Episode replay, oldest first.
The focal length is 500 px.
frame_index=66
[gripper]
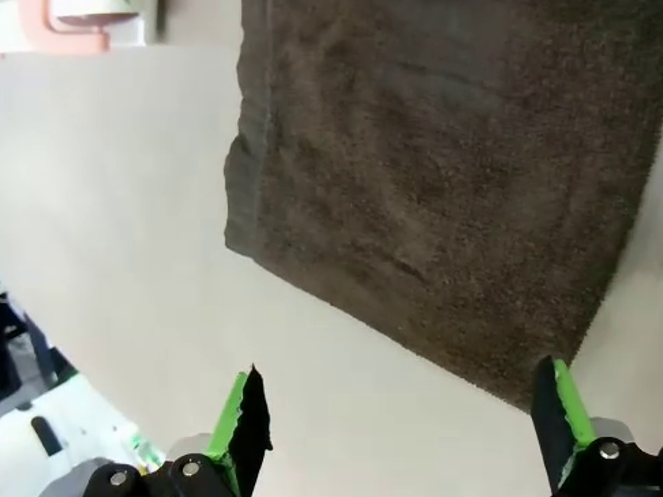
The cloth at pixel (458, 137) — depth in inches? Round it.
Depth: 6 in.
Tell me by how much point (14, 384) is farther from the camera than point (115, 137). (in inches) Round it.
About 75 in.
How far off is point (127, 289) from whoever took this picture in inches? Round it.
That's 13 in.
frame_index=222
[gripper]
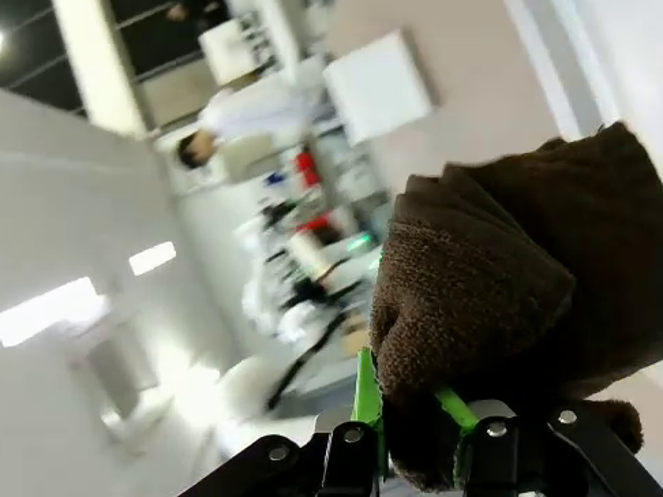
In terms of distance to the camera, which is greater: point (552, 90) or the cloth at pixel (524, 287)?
Point (552, 90) is the farther one.
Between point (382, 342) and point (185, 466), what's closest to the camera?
The nearer one is point (382, 342).
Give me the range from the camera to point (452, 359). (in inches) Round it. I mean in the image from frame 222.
Its depth is about 5 in.
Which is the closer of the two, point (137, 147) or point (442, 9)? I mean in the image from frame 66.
Point (442, 9), I think.
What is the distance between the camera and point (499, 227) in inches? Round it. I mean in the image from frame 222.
Point (499, 227) sits about 5 in away.
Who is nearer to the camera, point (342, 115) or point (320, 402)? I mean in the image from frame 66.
Going with point (342, 115).
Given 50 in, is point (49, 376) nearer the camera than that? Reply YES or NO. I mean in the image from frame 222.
NO
